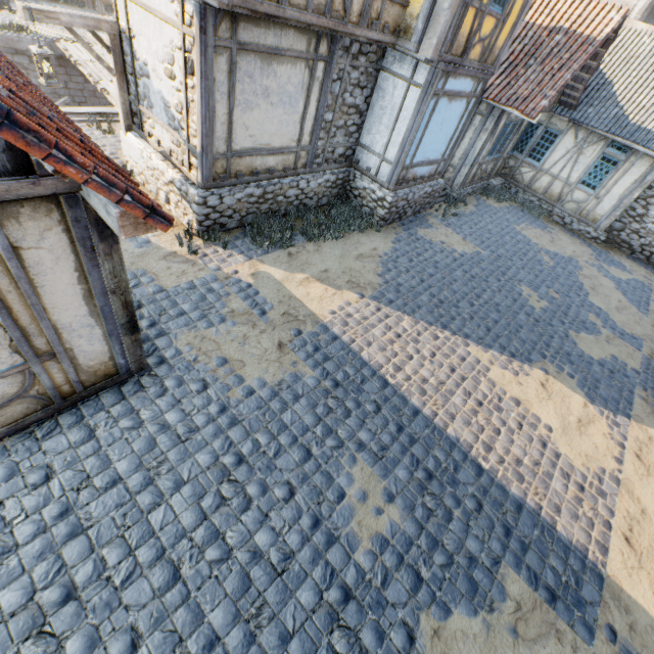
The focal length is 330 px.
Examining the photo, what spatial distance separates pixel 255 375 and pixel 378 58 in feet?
26.8

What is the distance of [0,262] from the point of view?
2.76m

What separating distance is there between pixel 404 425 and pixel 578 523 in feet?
9.84

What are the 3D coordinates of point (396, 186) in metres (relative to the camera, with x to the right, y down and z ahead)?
(2.02, -4.06, 9.44)

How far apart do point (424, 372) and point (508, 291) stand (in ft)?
15.7

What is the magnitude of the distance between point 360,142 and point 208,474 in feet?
30.3

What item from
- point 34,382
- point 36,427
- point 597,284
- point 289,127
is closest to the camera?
point 34,382

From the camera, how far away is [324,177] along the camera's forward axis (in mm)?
9102

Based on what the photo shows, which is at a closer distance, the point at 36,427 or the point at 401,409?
the point at 36,427

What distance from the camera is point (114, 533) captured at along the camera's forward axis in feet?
11.7

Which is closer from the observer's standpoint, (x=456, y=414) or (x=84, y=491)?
(x=84, y=491)

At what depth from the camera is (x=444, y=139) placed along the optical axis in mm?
9719

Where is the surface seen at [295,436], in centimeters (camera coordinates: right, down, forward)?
(-46, 162, 483)

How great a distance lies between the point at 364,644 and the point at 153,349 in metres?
4.68

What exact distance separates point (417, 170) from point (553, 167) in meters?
8.58

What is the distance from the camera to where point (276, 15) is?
16.7 ft

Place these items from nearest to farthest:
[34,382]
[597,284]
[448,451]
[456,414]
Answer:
[34,382], [448,451], [456,414], [597,284]

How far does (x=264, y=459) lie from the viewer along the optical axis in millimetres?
4504

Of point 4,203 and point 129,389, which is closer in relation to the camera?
point 4,203

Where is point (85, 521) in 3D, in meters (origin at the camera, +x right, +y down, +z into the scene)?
(-2.64, 2.13, 3.58)

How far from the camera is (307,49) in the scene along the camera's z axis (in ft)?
21.3

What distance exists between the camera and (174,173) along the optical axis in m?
7.04

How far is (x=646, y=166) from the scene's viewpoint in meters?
12.3
